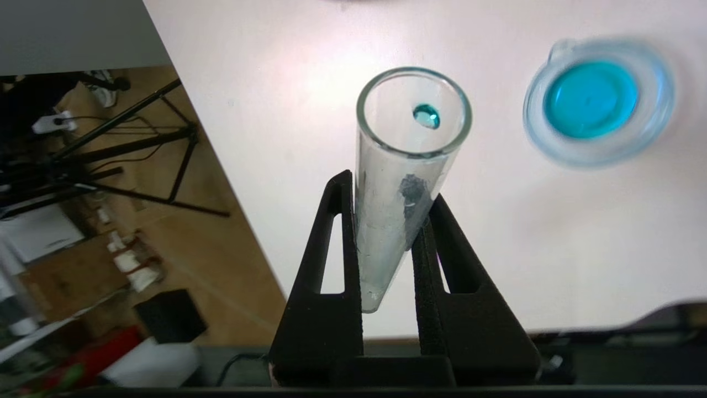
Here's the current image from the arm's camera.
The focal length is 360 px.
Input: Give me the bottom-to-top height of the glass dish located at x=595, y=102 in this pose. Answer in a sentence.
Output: It stands 0.018m high.
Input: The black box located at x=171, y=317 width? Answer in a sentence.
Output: I'd say 0.314m.
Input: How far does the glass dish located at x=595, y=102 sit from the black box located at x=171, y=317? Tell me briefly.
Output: Roughly 2.282m.
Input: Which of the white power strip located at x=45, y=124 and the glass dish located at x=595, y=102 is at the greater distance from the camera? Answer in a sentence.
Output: It's the white power strip.
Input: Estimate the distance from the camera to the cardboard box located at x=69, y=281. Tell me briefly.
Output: 1.963m.
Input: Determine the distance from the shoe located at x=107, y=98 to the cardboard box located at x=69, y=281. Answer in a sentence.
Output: The distance is about 1.036m.
